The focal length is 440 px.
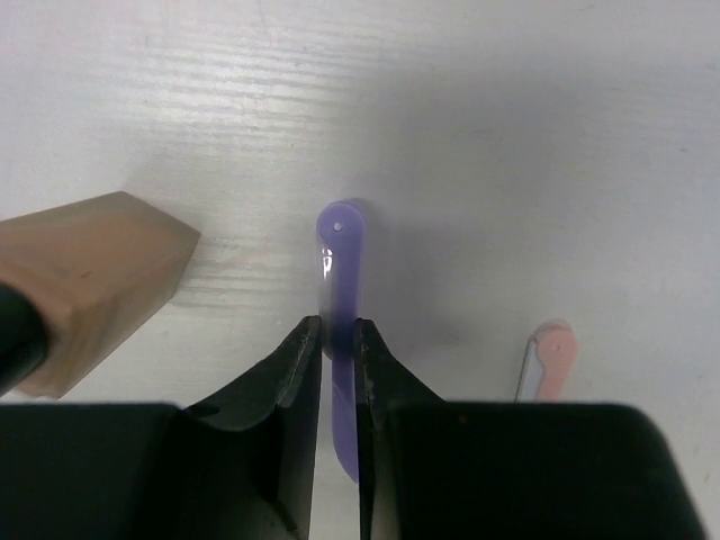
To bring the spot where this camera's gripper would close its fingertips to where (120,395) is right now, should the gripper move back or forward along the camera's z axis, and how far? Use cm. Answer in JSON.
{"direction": "forward", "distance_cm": 2.6}

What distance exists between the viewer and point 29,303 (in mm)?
89

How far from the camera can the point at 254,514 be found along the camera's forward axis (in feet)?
0.206

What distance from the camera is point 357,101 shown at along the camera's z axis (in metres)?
0.141

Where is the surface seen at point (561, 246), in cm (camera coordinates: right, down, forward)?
(7.4, -1.1, 15.7)

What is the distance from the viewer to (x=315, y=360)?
12.0cm

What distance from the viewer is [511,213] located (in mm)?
153

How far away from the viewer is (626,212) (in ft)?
0.501

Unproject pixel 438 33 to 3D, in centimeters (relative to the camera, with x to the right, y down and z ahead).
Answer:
(2.6, -7.5, 13.5)

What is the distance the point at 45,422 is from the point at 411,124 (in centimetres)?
13.3

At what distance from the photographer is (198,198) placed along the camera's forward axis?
0.494ft

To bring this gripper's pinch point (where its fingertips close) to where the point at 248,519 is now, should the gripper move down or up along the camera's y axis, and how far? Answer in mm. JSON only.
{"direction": "down", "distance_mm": 17}

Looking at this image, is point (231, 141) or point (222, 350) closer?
point (231, 141)

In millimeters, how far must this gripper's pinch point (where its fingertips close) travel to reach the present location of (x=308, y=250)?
30

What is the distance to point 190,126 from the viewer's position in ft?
0.469

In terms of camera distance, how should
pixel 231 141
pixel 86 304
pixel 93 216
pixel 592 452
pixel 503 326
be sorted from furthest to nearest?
pixel 503 326 > pixel 231 141 > pixel 93 216 > pixel 86 304 > pixel 592 452

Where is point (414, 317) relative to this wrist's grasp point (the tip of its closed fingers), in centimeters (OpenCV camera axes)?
(2.8, -0.2, 1.6)

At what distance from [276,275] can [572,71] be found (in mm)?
119

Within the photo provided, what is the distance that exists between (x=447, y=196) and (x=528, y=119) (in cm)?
3.5

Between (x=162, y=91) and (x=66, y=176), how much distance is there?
1.77 inches

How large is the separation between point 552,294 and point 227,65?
137 millimetres

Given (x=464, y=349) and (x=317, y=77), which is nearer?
(x=317, y=77)

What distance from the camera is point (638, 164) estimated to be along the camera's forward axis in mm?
148

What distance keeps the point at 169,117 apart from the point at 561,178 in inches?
5.22

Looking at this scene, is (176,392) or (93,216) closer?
(93,216)

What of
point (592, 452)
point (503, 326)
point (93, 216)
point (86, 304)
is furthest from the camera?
point (503, 326)

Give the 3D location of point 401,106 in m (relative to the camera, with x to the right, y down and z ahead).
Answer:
(0.015, -0.055, 0.142)
